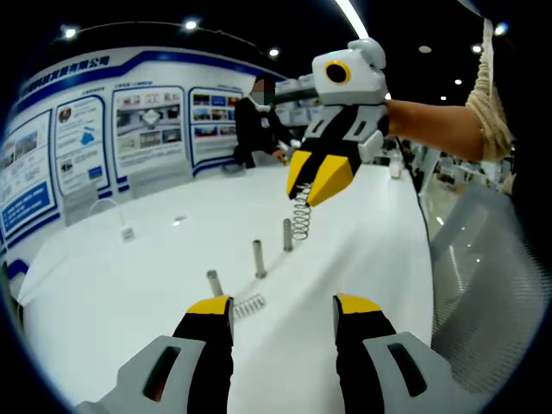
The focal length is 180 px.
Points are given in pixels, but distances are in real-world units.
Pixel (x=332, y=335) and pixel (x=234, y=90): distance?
119.7 in.
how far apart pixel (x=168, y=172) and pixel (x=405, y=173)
63.0 in.
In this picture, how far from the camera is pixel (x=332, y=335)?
6.0 in.
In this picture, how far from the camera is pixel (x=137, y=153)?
59.7 in.
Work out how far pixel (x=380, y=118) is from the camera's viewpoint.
5.6 in.
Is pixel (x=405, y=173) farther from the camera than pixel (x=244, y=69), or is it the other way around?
Pixel (x=244, y=69).
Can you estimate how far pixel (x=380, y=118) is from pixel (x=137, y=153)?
88.1 in.
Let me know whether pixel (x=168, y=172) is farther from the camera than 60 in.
No.
